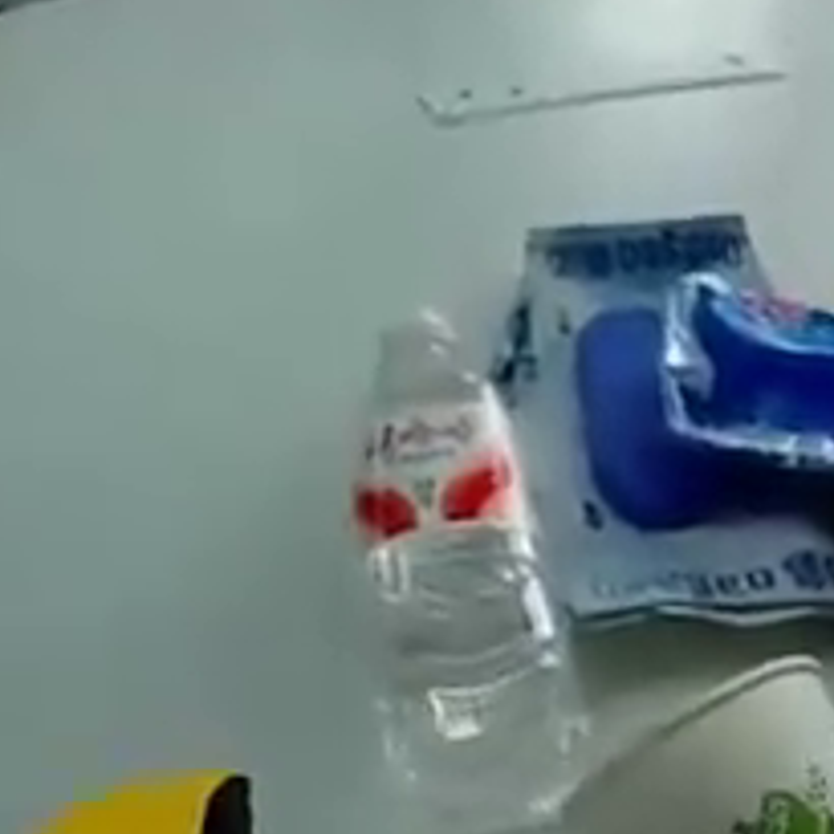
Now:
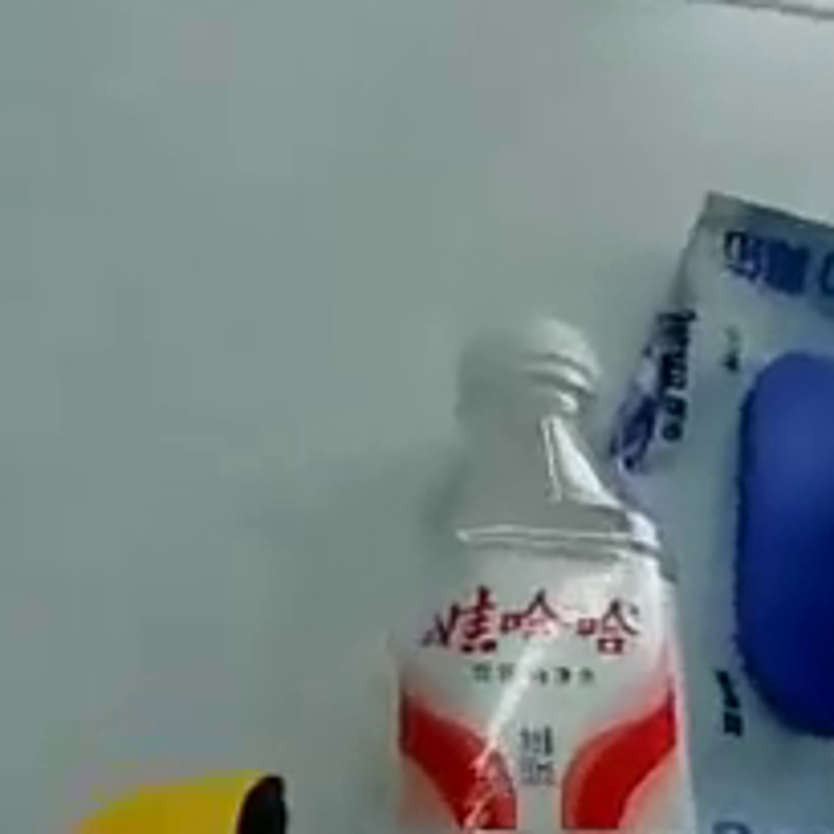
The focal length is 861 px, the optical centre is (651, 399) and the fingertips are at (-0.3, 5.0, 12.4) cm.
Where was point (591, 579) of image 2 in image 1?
[450, 409]
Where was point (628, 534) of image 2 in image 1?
[474, 389]
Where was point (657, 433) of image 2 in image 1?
[518, 377]
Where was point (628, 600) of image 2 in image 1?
[472, 414]
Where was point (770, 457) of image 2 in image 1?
[600, 373]
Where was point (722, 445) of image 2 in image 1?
[566, 377]
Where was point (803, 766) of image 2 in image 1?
[655, 545]
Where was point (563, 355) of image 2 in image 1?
[431, 325]
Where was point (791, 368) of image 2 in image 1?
[606, 319]
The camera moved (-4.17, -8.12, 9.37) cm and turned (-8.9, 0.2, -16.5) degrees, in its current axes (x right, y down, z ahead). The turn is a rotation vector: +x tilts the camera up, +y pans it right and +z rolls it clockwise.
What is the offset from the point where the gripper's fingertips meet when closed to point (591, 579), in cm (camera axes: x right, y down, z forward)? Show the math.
In image 1: (450, 409)
Lens distortion: small
Without the rotation = (450, 409) rotated by (8.9, -0.2, 16.5) degrees = (469, 217)
Parallax in y = 217 - 579 = -362 px
Pixels from centre = 217 - 399 = -182 px
Depth = (focal length * move down - pixels from centre * move ahead) / parallax = (861 * (-8.12) - (-182) * 9.37) / (-362) = (-6991.32 - (-1705.34)) / (-362) = -5285.98 / (-362) = 14.6 cm
Right of the camera = (x - centre x) * depth / focal length = (591 - 651) * 14.6 / 861 = -1.0 cm
Down from the camera = (y - centre y) * depth / focal length = (579 - 399) * 14.6 / 861 = 3.1 cm
From the fingertips = (right, down, depth) - fingertips = (-1.0, 3.1, 14.6) - (-0.3, 5.0, 12.4) = (-0.7, -1.9, 2.2) cm
Between the fingers? no
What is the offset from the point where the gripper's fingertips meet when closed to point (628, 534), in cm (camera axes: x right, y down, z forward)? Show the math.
In image 1: (474, 389)
Lens distortion: small
Without the rotation = (474, 389) rotated by (8.9, -0.2, 16.5) degrees = (497, 204)
Parallax in y = 204 - 534 = -330 px
Pixels from centre = 204 - 399 = -195 px
Depth = (focal length * move down - pixels from centre * move ahead) / parallax = (861 * (-8.12) - (-195) * 9.37) / (-330) = (-6991.32 - (-1827.15)) / (-330) = -5164.17 / (-330) = 15.6 cm
Right of the camera = (x - centre x) * depth / focal length = (628 - 651) * 15.6 / 861 = -0.4 cm
Down from the camera = (y - centre y) * depth / focal length = (534 - 399) * 15.6 / 861 = 2.4 cm
From the fingertips = (right, down, depth) - fingertips = (-0.4, 2.4, 15.6) - (-0.3, 5.0, 12.4) = (-0.1, -2.6, 3.2) cm
Between the fingers? no
